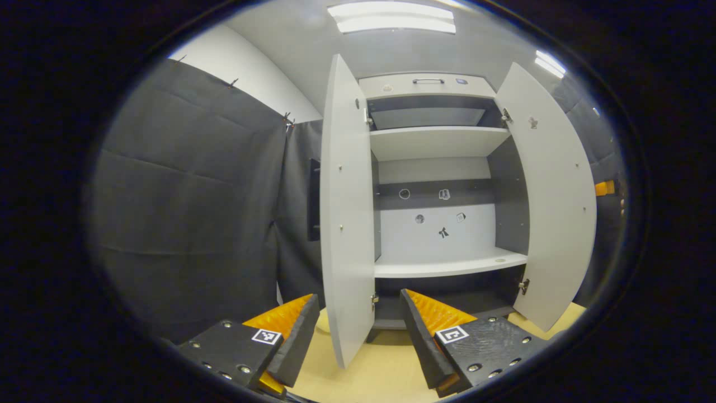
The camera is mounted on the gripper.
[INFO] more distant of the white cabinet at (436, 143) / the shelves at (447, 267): the white cabinet
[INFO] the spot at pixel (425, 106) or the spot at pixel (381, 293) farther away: the spot at pixel (381, 293)
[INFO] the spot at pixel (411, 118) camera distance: 25.3 inches
